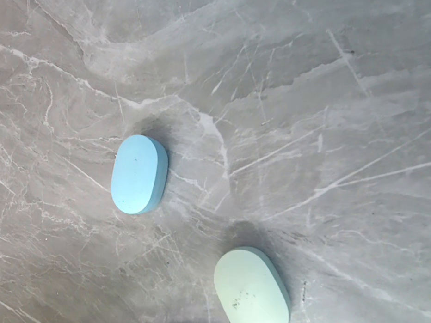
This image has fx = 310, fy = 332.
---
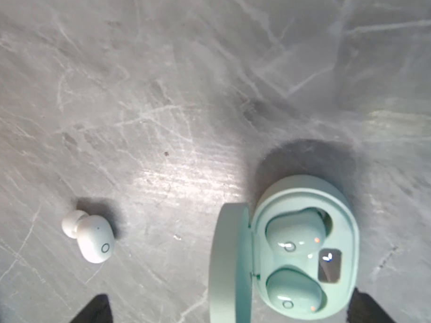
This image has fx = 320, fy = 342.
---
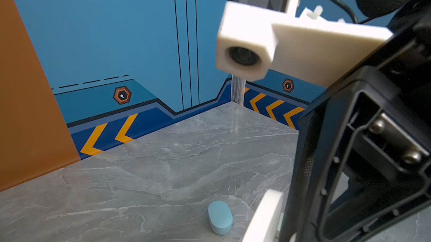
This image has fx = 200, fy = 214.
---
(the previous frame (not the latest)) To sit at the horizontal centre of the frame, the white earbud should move right.
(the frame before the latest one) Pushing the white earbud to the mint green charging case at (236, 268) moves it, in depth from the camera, closer
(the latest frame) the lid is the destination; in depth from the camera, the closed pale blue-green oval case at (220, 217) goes closer
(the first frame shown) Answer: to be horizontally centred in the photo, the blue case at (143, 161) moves right.
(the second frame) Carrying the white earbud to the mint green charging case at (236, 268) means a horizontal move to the right in the frame.
